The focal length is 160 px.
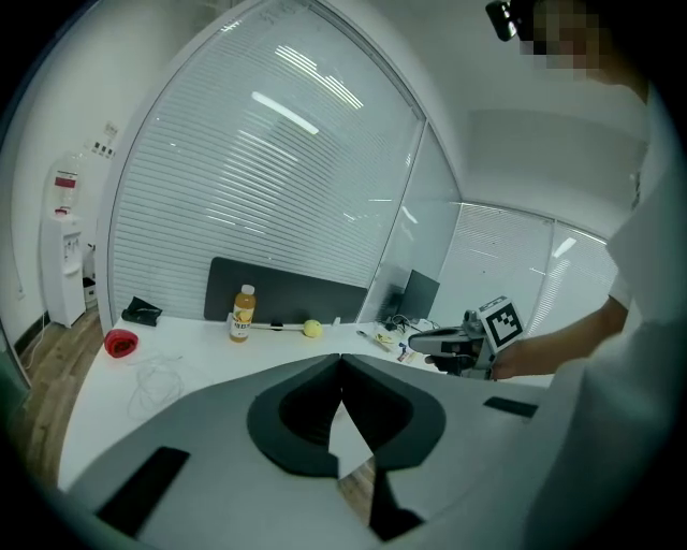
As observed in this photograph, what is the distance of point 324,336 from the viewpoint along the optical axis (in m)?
0.715

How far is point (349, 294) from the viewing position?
2.797 feet

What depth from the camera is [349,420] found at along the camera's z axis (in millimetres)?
341

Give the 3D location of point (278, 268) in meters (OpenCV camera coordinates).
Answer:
(-0.238, -0.029, 0.600)

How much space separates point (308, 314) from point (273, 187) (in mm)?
540

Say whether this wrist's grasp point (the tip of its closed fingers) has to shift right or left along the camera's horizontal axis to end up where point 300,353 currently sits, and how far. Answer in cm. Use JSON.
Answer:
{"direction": "left", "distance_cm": 15.3}

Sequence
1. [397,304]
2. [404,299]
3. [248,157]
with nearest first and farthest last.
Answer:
[248,157] < [404,299] < [397,304]

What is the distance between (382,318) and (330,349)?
2.220ft

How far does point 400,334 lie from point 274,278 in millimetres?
844

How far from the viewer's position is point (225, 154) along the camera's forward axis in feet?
1.182

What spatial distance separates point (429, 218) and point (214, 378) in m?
1.579

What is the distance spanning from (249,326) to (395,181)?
1013 mm

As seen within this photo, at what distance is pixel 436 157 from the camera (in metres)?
1.037

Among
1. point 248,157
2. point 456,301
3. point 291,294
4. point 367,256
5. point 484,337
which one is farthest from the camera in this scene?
point 456,301

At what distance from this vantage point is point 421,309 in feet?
4.090

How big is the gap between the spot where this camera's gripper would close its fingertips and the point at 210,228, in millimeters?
544

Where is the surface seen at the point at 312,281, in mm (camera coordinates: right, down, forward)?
(-118, 27, 683)

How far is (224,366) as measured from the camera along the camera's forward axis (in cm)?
34.8

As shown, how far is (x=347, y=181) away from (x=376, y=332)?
0.828 m

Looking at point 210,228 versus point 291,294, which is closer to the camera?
point 210,228

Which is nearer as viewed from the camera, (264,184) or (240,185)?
(240,185)

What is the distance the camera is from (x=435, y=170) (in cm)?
107.4

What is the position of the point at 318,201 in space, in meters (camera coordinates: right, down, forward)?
(-0.089, -0.297, 0.611)

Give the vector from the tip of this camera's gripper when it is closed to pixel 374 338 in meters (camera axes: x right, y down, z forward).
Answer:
(0.180, 0.303, 0.757)

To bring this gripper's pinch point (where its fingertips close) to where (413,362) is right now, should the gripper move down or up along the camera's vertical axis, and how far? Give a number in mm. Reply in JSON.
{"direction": "down", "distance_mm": 393}

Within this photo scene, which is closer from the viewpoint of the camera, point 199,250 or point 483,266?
point 199,250

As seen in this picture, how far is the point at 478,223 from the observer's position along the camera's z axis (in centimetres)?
148.9
